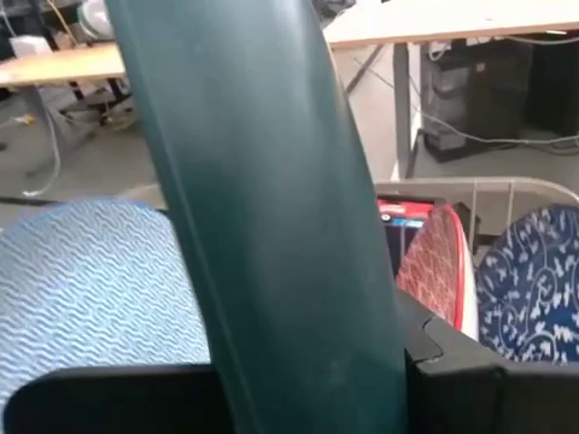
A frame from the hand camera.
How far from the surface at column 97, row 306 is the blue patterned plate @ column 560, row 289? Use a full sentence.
Measured point to point, the blue patterned plate @ column 560, row 289 and the surface at column 97, row 306 are 0.27m apart.
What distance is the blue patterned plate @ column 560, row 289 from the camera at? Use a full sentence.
The estimated depth of the blue patterned plate @ column 560, row 289 from the camera is 0.18m.
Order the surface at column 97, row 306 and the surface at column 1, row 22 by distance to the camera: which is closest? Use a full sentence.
From the camera's viewpoint, the closer of the surface at column 97, row 306 and the surface at column 1, row 22 is the surface at column 97, row 306.
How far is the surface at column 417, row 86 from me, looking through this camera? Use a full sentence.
Along the camera's viewing axis, the surface at column 417, row 86 is 2.03m out.
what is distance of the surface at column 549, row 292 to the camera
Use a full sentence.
The range from the camera to the surface at column 549, row 292 is 0.19m.
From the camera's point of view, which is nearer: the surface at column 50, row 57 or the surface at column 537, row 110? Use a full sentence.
In the depth comparison of the surface at column 50, row 57 and the surface at column 537, row 110, the closer one is the surface at column 537, row 110.
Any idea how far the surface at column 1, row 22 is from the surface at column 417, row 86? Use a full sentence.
The real-world distance between the surface at column 1, row 22 and the surface at column 417, row 86 is approximately 3.20m.
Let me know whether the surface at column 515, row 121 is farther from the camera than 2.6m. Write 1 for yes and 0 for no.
0
